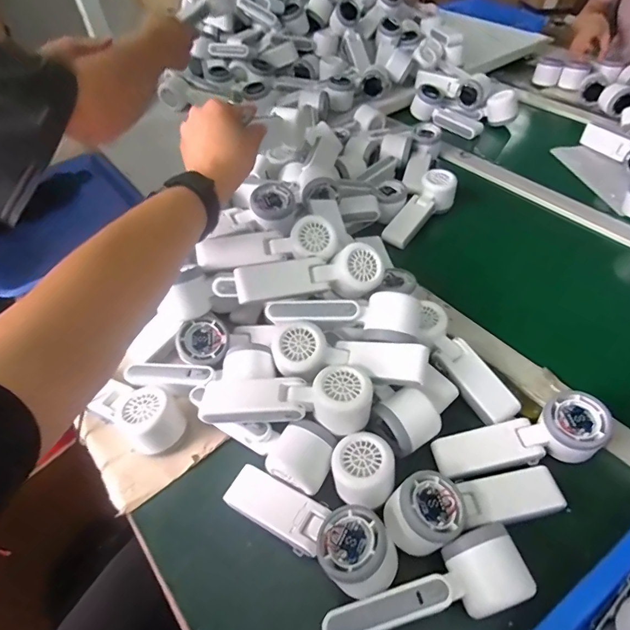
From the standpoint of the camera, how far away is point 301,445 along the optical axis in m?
0.389

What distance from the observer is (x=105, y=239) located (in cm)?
31.8

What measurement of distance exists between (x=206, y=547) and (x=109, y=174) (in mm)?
810

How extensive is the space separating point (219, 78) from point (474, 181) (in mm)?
646

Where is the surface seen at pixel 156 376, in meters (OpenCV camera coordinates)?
(-0.178, 0.070, 0.471)

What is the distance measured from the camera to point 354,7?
998 millimetres

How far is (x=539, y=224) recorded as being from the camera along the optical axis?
624mm

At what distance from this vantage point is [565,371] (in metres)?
0.610

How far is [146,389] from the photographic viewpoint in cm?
44.1

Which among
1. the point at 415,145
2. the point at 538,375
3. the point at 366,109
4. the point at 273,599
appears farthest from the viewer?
the point at 366,109

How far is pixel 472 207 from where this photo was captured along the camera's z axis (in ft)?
2.219

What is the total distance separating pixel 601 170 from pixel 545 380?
0.550 m

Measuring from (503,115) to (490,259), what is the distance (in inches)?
17.52

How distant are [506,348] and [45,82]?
61.8 cm

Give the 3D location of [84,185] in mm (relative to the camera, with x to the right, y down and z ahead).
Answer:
(-471, -264, 869)

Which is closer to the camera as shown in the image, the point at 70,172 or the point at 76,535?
the point at 70,172

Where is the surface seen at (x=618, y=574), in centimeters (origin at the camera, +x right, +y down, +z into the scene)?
(24.0, 20.6, 31.3)

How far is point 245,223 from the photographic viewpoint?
21.26 inches

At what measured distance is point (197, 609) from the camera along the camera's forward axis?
0.355 m

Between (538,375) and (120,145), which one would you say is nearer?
(538,375)

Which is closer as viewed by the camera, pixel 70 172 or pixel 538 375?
pixel 538 375

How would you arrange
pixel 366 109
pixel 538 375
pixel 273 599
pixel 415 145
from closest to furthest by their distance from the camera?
pixel 273 599 < pixel 538 375 < pixel 415 145 < pixel 366 109

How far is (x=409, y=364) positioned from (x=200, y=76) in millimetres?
940
